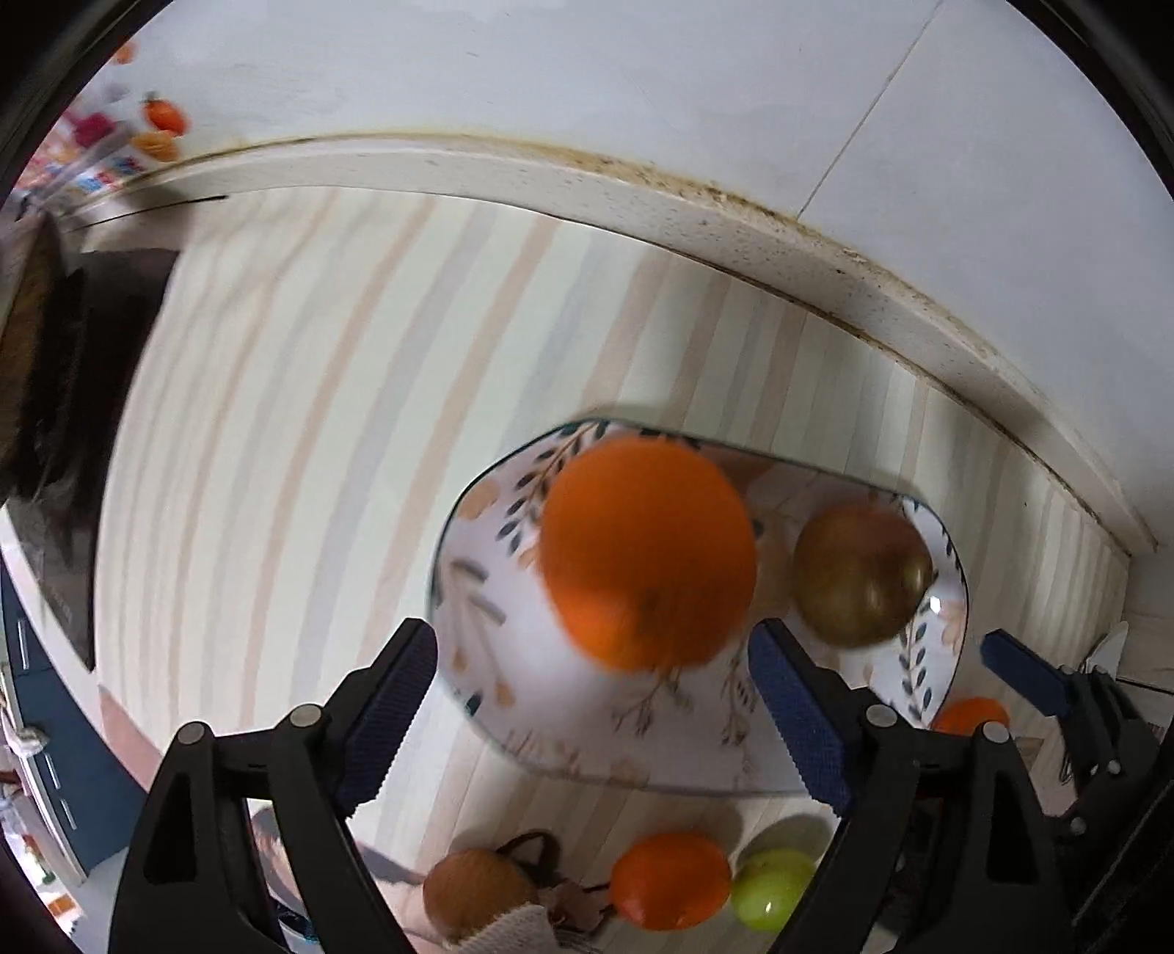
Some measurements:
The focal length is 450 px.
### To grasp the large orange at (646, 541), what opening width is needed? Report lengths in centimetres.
6.9 cm

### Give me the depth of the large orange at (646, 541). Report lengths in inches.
5.1 in

